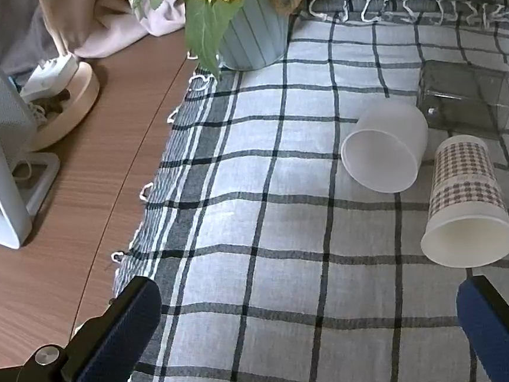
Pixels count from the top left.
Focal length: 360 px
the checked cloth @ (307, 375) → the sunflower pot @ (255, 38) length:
36.8 centimeters
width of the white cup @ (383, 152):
6.2 centimeters
